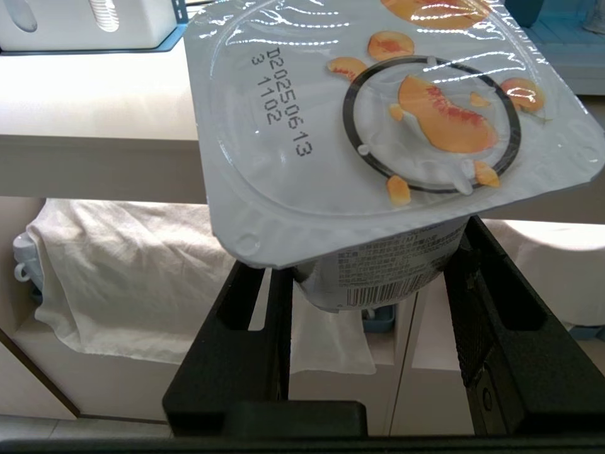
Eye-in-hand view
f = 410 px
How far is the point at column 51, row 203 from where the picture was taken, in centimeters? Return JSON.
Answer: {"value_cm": 92.7}
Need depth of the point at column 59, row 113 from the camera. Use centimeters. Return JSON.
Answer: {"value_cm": 55.8}
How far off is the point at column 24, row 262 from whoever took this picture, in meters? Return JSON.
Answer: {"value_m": 0.865}
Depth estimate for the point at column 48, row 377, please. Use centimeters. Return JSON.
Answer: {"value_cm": 100.9}
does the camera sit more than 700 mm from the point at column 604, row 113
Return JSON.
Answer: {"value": false}
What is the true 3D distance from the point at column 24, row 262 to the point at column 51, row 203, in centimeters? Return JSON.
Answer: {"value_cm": 13.9}
